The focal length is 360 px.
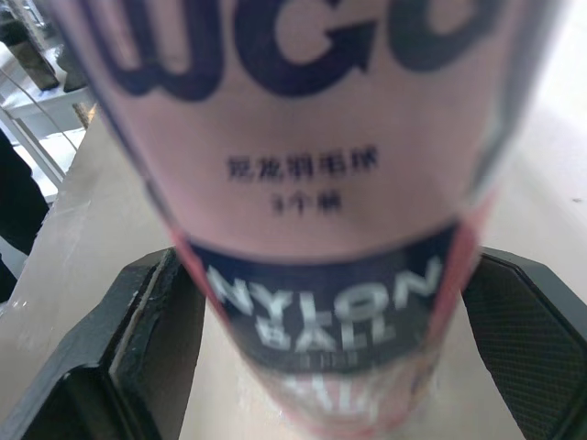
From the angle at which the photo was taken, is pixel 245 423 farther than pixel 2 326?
No

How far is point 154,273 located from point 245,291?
0.82 inches

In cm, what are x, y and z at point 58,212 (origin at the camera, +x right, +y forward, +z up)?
(-12.6, 18.8, 0.4)

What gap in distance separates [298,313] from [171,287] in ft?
0.08

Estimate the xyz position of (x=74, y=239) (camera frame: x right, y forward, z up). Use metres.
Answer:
(-0.107, 0.172, -0.009)

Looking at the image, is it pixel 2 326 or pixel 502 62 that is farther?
pixel 2 326

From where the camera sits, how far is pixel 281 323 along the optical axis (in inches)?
2.45

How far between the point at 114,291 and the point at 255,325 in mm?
27

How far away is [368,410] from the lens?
75 millimetres

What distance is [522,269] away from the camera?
0.07 metres

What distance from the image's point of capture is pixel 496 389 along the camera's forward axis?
0.08 m

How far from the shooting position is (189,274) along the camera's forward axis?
0.07m

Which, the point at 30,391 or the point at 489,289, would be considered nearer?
the point at 30,391

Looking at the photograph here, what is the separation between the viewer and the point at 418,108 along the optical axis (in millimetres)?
39

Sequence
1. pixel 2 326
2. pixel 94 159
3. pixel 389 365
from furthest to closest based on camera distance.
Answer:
pixel 94 159 → pixel 2 326 → pixel 389 365

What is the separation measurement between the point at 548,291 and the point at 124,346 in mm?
75

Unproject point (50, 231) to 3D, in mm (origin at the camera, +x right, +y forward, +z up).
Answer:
(-123, 178, -6)

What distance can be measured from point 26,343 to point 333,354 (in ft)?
0.44

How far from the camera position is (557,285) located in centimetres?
6.8

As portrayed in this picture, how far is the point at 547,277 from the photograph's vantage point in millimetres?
69

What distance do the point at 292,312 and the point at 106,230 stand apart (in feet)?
0.48

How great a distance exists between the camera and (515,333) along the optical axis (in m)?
0.07

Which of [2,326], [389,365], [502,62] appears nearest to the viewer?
[502,62]
